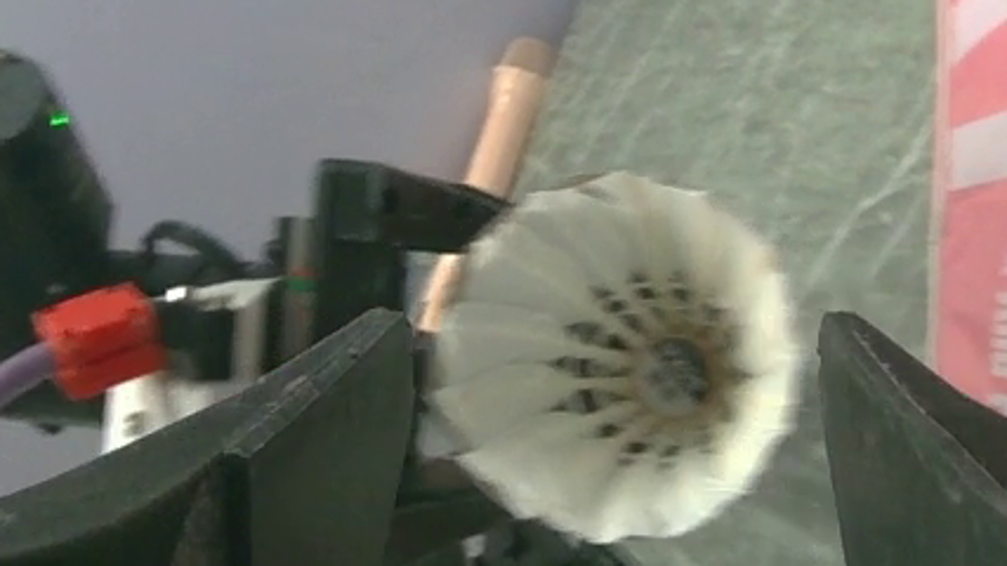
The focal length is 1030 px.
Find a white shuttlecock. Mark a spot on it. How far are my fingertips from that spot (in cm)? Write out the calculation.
Where the fingertips would meet: at (608, 329), depth ≈ 14.9 cm
White shuttlecock: at (619, 364), depth ≈ 18.8 cm
Forward = object depth − fingertip depth = 18.8 − 14.9 = 3.9 cm
Right of the fingertips ≈ 0.0 cm
Down from the fingertips ≈ 1.1 cm
Distance = √(forward² + right² + down²) = √(3.9² + 0.0² + 1.1²) = 4.1 cm
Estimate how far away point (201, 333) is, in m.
0.221
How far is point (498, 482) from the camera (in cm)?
17.9
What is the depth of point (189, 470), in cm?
8.6
